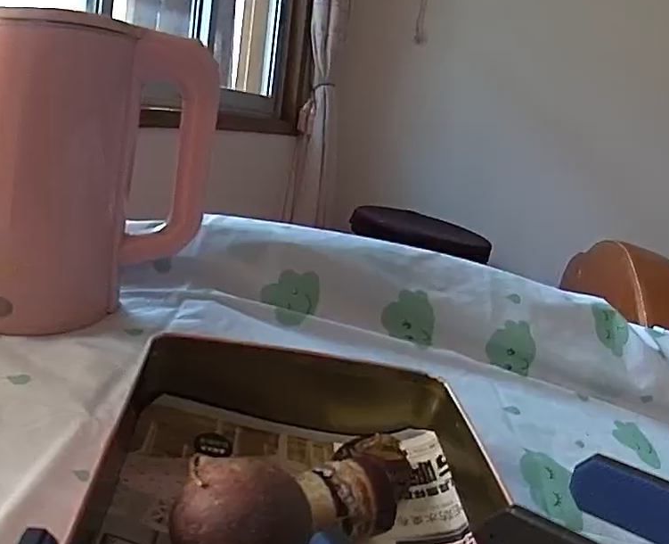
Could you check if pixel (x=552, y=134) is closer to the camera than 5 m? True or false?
True

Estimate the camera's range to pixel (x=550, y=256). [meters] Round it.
2.5

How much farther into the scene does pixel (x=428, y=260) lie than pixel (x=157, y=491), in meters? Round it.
0.3

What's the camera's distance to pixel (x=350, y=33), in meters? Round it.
2.6

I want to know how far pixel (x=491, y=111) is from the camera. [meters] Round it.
2.5

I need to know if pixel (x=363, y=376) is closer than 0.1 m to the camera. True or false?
False

